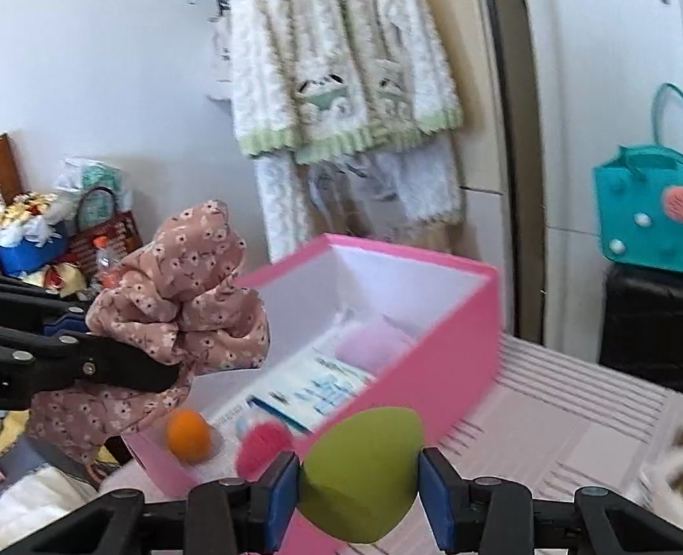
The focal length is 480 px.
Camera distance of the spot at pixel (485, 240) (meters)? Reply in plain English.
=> The distance from the camera to the spot at pixel (485, 240) is 1.405 m.
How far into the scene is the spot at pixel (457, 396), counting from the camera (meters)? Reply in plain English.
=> The spot at pixel (457, 396) sits 0.371 m from the camera.
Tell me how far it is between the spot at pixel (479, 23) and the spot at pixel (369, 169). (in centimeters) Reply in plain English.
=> As the crow flies, the spot at pixel (479, 23) to the spot at pixel (369, 169) is 59.1 cm.
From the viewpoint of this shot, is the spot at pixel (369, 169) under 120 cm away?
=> nope
